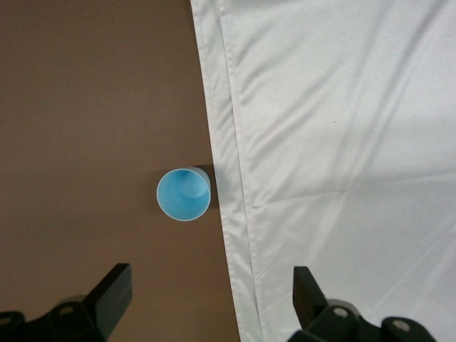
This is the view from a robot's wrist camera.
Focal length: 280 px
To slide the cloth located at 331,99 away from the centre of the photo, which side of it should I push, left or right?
left
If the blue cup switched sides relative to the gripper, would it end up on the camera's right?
yes
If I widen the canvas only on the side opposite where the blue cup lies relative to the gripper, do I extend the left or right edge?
right
